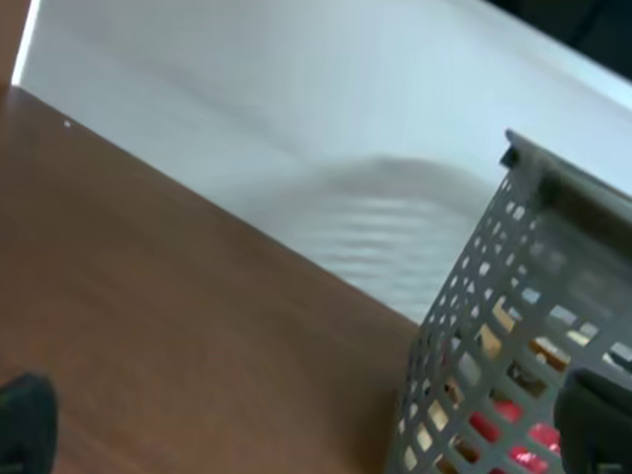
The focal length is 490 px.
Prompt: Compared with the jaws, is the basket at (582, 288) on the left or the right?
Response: right

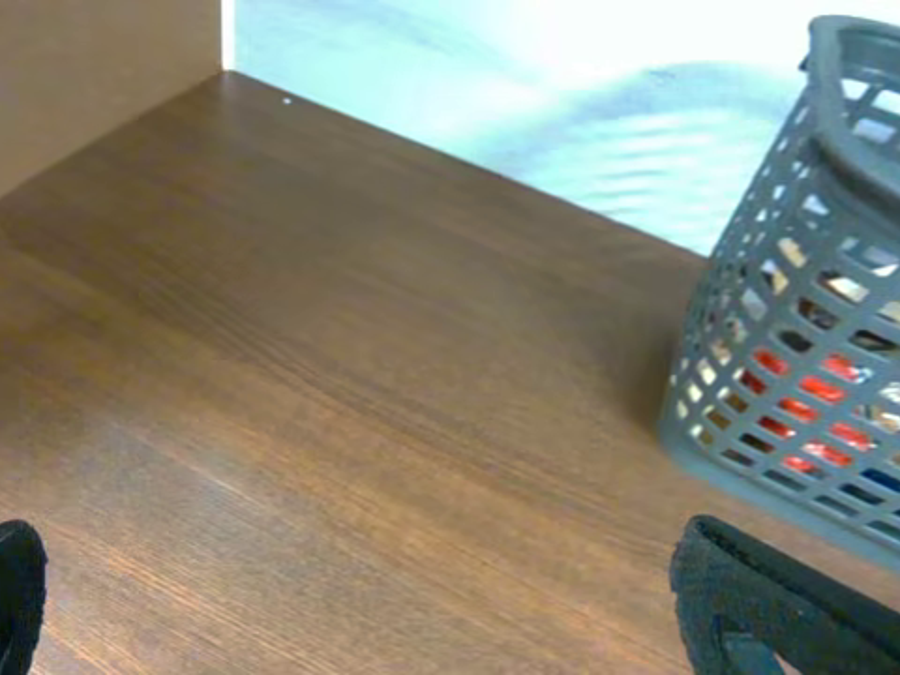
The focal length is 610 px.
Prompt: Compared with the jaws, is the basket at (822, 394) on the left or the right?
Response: right

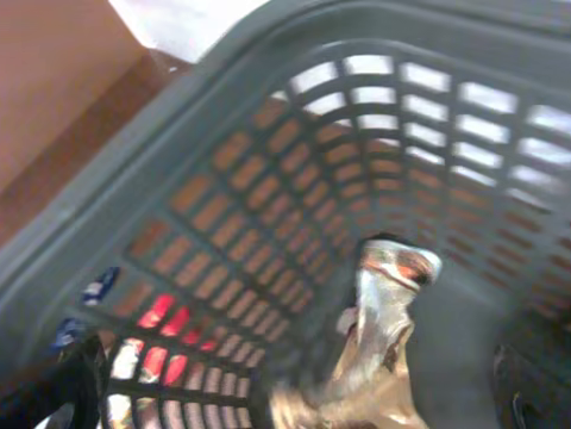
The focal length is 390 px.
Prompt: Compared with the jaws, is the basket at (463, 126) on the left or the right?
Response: right

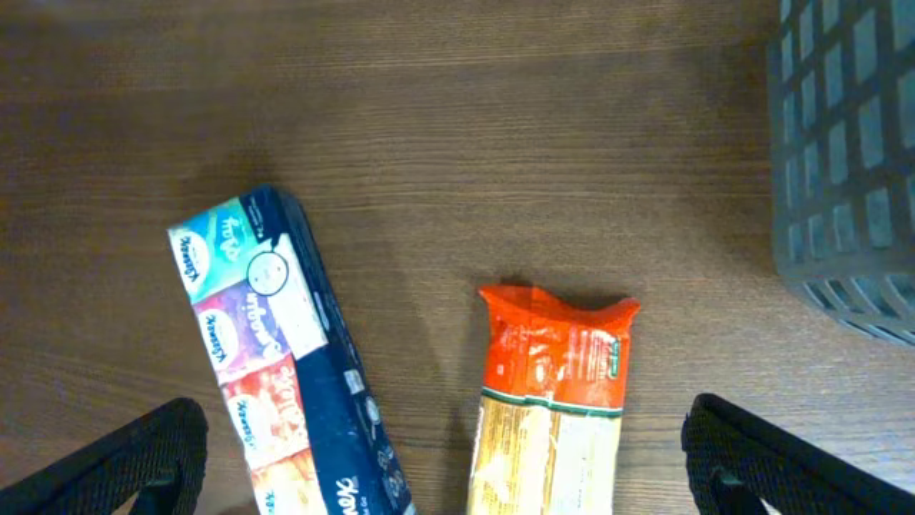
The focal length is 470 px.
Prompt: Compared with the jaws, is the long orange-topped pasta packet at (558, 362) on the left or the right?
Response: right

